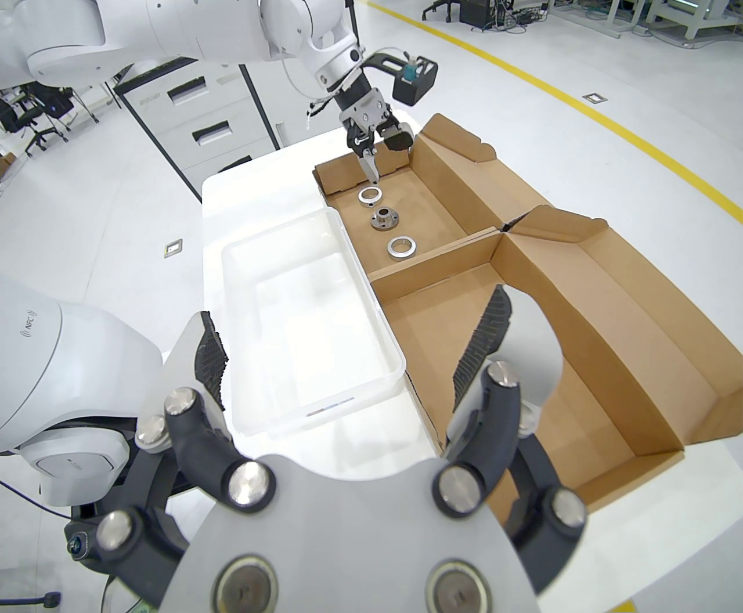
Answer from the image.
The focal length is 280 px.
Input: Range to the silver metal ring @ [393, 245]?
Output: The camera is 49.7 cm from the silver metal ring @ [393, 245].
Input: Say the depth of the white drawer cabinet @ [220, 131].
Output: Depth: 94.4 cm.
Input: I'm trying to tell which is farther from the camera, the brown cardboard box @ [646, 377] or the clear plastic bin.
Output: the clear plastic bin
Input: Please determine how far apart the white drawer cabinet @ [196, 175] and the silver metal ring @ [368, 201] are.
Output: ~81.2 cm
